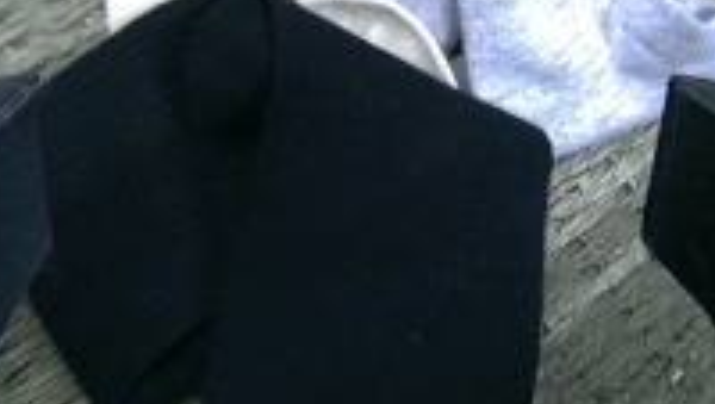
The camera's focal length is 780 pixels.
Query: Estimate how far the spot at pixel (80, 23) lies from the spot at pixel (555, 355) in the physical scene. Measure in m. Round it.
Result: roughly 0.17 m
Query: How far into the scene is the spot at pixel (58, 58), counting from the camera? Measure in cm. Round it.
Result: Approximately 22 cm.
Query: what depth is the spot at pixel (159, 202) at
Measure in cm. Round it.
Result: 19 cm from the camera.
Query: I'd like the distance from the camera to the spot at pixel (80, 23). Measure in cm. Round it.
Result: Depth: 22 cm.
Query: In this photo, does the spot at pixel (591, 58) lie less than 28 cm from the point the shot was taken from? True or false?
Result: True.
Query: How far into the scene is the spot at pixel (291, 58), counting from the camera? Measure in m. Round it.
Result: 0.19 m, roughly.
